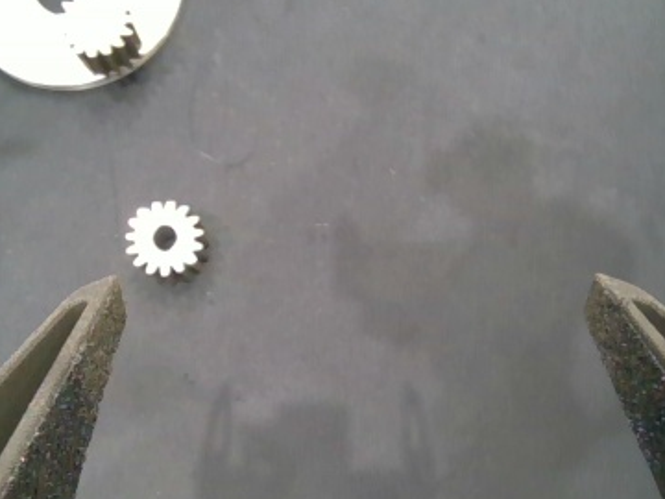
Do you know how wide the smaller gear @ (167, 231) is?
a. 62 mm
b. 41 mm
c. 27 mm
b.
